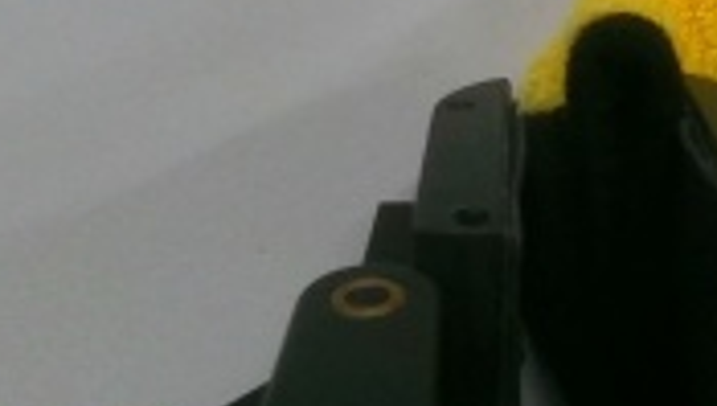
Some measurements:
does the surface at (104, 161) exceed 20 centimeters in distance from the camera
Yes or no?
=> no
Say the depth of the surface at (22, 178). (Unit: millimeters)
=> 111 millimeters
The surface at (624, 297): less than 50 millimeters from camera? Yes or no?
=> no
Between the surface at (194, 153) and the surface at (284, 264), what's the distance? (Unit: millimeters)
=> 18 millimeters
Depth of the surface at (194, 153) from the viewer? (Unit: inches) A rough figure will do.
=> 4 inches
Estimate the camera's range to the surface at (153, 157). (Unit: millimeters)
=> 112 millimeters
